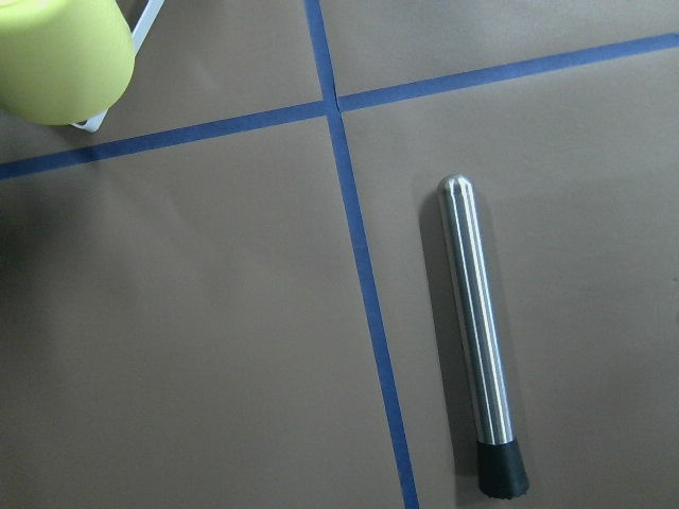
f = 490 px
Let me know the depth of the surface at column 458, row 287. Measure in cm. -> 31.7
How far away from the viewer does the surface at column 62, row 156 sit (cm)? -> 31.4
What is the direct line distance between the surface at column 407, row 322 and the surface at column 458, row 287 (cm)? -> 4.1
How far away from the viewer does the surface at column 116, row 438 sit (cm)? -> 32.7
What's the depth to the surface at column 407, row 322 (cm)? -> 32.9
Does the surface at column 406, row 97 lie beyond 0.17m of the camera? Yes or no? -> Yes
